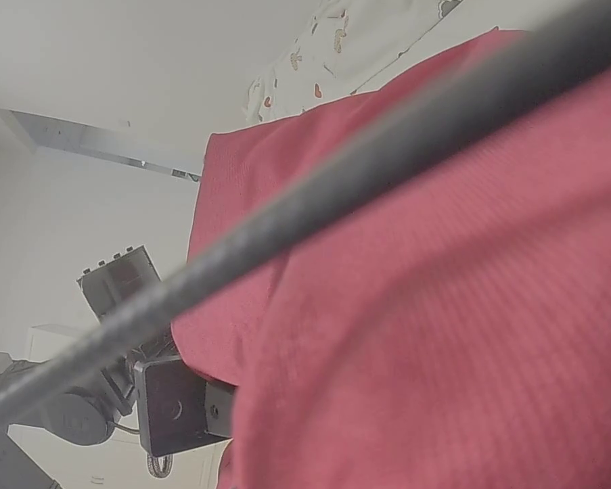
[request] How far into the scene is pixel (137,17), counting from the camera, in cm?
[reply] Around 124.9 centimeters
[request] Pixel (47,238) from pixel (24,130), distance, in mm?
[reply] Around 1047 millimeters
